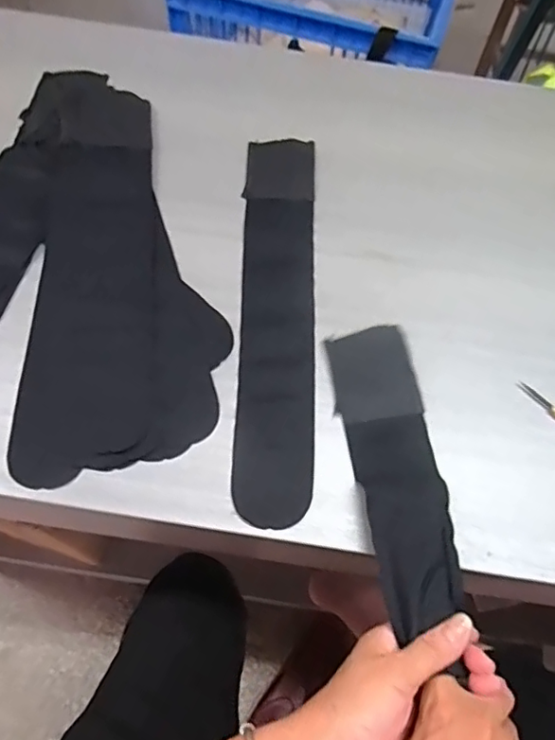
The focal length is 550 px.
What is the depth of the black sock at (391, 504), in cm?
45.2
